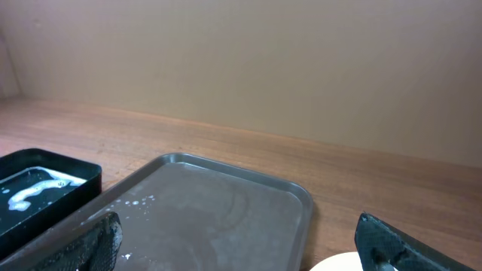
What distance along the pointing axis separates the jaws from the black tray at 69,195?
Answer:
192 millimeters
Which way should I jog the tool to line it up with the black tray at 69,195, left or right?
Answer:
left
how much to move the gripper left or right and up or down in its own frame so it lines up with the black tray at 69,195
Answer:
left 232 millimeters and down 141 millimeters
